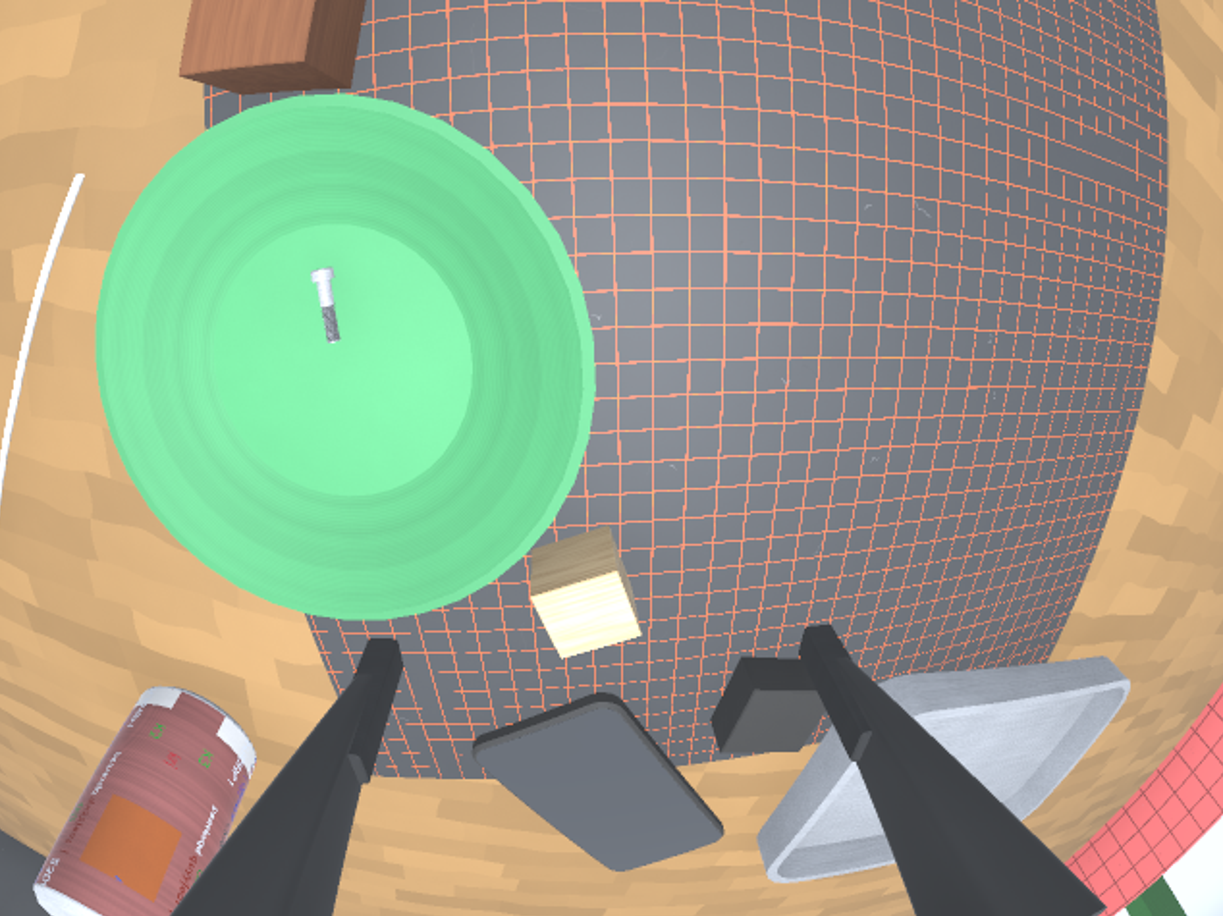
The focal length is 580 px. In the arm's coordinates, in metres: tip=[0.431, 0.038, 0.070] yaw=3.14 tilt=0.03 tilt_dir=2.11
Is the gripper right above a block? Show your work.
Block: at (583, 592)
Spot straight below the gripper: (598, 601)
Offset right in the image ~ -0.004 m
Offset up in the image ~ 0.003 m
Image right, in the arm's axes = (cos(yaw), sin(yaw)) = (cos(3.14), sin(3.14)) = (-1.000, 0.002)
Image up, in the arm's axes = (-sin(yaw), cos(yaw)) = (-0.002, -1.000)
Move = offset right * image right + offset up * image up = -0.004 * (-1.000, 0.002) + 0.003 * (-0.002, -1.000) = (0.004, -0.003) m
Goal = tip + move = (0.431, 0.038) + (0.004, -0.003) = (0.435, 0.035) m
Length of the move = sqrt(0.004**2 + (-0.003)**2) = 0.005 m
Lined up (within 0.02 m)? 0.005 < 0.02, so yes
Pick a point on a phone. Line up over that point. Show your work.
Phone: at (600, 781)
Spot straight below the gripper: (598, 601)
Offset right in the image ~ 0.004 m
Offset up in the image ~ -0.115 m
Image right, in the arm's axes = (cos(yaw), sin(yaw)) = (cos(3.14), sin(3.14)) = (-1.000, 0.002)
Image up, in the arm's axes = (-sin(yaw), cos(yaw)) = (-0.002, -1.000)
Move = offset right * image right + offset up * image up = 0.004 * (-1.000, 0.002) + (-0.115) * (-0.002, -1.000) = (-0.004, 0.115) m
Goal = tip + move = (0.431, 0.038) + (-0.004, 0.115) = (0.427, 0.153) m
Length of the move = sqrt((-0.004)**2 + 0.115**2) = 0.115 m
Lined up already (within 0.02 m)? 0.115 >= 0.02, so no
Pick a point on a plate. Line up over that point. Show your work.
Plate: at (373, 415)
Spot straight below the gripper: (598, 601)
Offset right in the image ~ -0.063 m
Offset up in the image ~ 0.050 m
Image right, in the arm's axes = (cos(yaw), sin(yaw)) = (cos(3.14), sin(3.14)) = (-1.000, 0.002)
Image up, in the arm's axes = (-sin(yaw), cos(yaw)) = (-0.002, -1.000)
Move = offset right * image right + offset up * image up = -0.063 * (-1.000, 0.002) + 0.050 * (-0.002, -1.000) = (0.063, -0.050) m
Goal = tip + move = (0.431, 0.038) + (0.063, -0.050) = (0.494, -0.012) m
Length of the move = sqrt(0.063**2 + (-0.050)**2) = 0.080 m
Lined up already (within 0.02 m)? 0.080 >= 0.02, so no
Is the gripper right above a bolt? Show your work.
Bolt: at (326, 301)
Spot straight below the gripper: (598, 601)
Offset right in the image ~ -0.071 m
Offset up in the image ~ 0.084 m
Image right, in the arm's axes = (cos(yaw), sin(yaw)) = (cos(3.14), sin(3.14)) = (-1.000, 0.002)
Image up, in the arm's axes = (-sin(yaw), cos(yaw)) = (-0.002, -1.000)
Move = offset right * image right + offset up * image up = -0.071 * (-1.000, 0.002) + 0.084 * (-0.002, -1.000) = (0.071, -0.084) m
Goal = tip + move = (0.431, 0.038) + (0.071, -0.084) = (0.502, -0.046) m
Length of the move = sqrt(0.071**2 + (-0.084)**2) = 0.110 m
Lined up (within 0.02 m)? 0.110 >= 0.02, so no
